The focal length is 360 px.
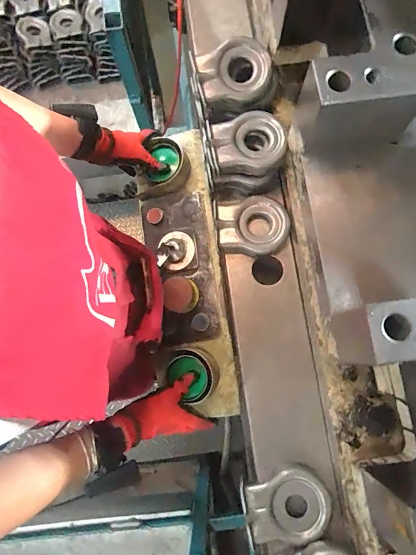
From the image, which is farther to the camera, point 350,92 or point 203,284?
point 203,284

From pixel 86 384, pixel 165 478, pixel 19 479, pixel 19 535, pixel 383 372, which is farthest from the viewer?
pixel 165 478

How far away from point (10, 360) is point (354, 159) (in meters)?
0.493

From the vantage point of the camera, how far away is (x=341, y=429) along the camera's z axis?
505 millimetres

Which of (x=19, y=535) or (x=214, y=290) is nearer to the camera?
(x=214, y=290)

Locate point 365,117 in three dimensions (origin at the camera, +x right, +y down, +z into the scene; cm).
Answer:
(22.5, -22.8, 51.0)

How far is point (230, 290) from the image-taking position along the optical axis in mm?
582

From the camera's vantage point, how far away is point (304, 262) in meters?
0.566

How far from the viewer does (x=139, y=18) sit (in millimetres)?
1181

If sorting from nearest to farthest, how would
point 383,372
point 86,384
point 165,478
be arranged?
point 86,384 < point 383,372 < point 165,478

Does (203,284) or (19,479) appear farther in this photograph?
(203,284)

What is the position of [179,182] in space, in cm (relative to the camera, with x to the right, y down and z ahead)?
(-5.0, -16.7, 62.7)

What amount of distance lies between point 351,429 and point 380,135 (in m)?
0.417

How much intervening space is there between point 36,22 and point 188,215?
0.810 metres

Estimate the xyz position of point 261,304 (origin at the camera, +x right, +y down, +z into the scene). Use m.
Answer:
(0.088, 0.044, 0.585)

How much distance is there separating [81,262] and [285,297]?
369 mm

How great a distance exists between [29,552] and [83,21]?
4.550 ft

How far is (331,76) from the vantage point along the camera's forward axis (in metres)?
0.390

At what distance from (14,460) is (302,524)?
39.3cm

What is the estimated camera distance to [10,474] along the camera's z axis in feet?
1.243

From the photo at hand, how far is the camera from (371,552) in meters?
0.416

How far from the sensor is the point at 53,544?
87.6 cm

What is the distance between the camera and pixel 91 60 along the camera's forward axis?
39.80 inches
